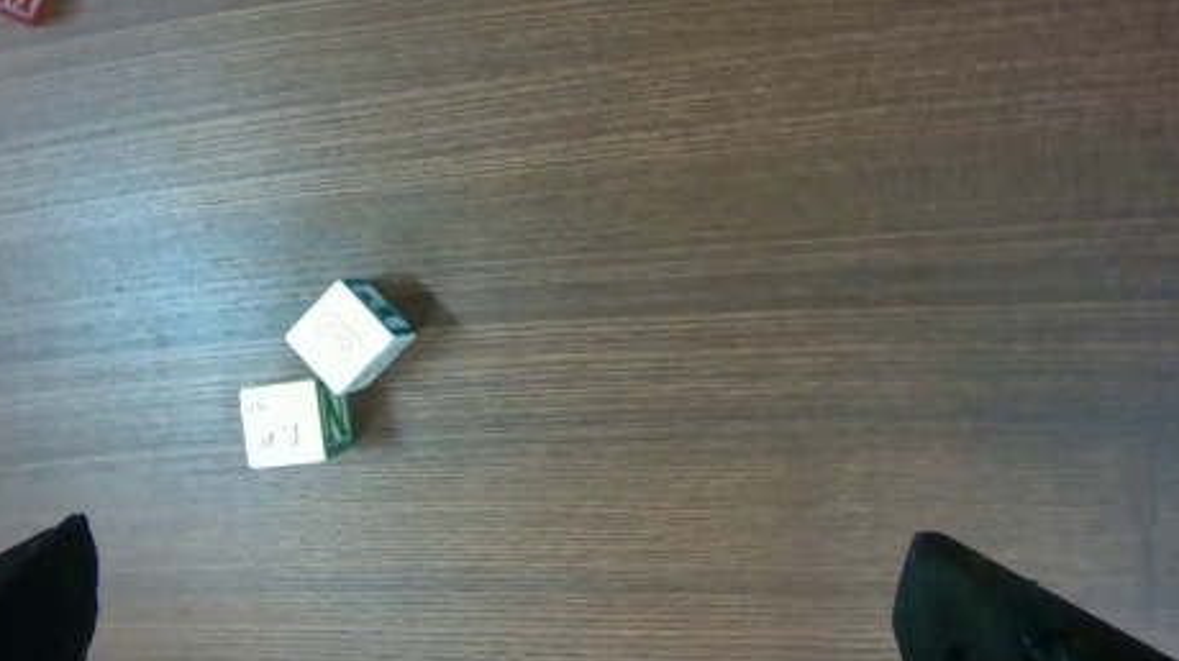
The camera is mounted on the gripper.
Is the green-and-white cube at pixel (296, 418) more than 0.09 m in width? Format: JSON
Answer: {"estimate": false}
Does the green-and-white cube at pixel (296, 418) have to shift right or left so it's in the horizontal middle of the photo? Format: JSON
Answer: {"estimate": "right"}
